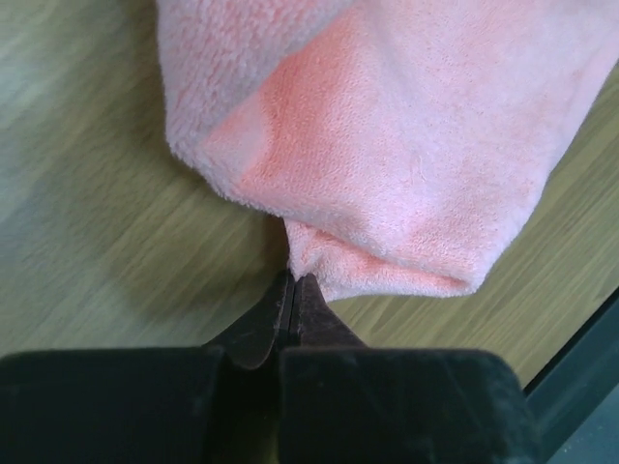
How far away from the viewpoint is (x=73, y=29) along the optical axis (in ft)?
0.317

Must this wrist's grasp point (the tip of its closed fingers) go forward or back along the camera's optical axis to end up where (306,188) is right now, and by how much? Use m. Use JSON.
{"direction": "back", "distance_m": 0.028}

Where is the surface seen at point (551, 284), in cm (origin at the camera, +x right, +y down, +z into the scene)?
(16.1, 3.2, 25.2)

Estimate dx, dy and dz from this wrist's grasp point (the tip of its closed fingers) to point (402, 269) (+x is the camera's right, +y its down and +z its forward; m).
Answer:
(0.042, -0.004, 0.001)

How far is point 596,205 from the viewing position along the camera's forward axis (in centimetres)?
23.9

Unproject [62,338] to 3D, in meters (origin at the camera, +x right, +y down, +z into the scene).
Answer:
(-0.084, 0.034, 0.126)

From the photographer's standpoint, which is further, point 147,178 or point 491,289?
point 491,289

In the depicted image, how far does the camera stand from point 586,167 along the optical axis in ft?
0.717

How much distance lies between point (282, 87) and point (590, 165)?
20.1cm

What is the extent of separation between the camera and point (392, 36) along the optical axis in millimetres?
128

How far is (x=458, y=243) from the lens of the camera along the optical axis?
0.150 m

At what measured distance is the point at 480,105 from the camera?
154 mm

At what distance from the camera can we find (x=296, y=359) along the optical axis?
0.035m

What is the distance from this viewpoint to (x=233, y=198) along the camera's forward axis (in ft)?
0.385

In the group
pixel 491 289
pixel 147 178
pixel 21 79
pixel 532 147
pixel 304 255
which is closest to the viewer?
pixel 21 79

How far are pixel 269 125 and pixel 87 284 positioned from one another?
0.078 meters

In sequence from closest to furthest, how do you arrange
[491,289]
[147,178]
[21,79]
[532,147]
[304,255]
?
[21,79]
[147,178]
[304,255]
[532,147]
[491,289]

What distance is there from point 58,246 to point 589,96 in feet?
0.765

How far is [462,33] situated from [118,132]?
127mm

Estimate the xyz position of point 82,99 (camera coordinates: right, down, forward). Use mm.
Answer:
(-63, -38, 103)

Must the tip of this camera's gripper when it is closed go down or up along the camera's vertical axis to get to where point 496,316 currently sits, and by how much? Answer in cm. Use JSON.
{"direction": "down", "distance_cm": 3.4}

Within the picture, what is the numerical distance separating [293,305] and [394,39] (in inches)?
3.78

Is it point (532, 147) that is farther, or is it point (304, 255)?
point (532, 147)

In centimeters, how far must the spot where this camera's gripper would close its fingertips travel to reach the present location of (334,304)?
3.2

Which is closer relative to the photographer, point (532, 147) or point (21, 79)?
point (21, 79)

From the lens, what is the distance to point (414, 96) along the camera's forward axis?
0.139 metres
